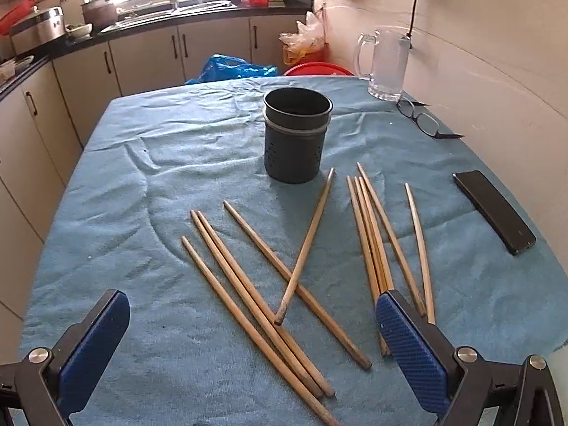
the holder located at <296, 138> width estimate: 7.2 cm
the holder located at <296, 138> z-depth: 31.9 cm
